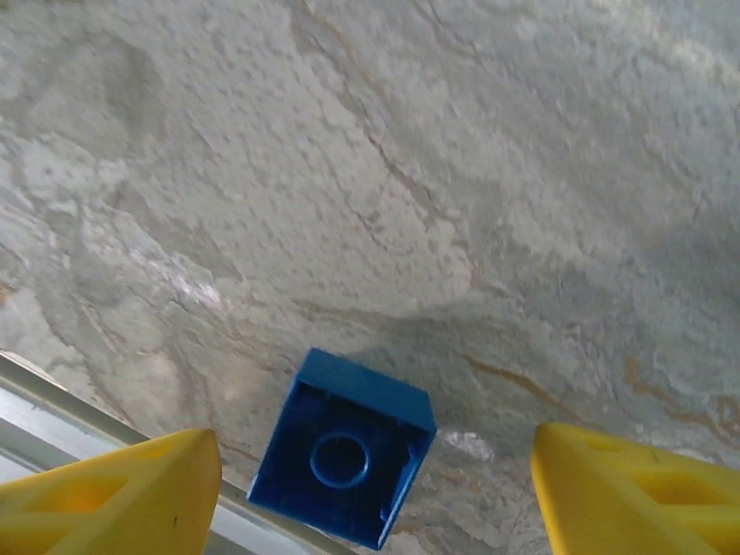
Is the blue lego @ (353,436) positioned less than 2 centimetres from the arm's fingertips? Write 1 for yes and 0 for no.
1
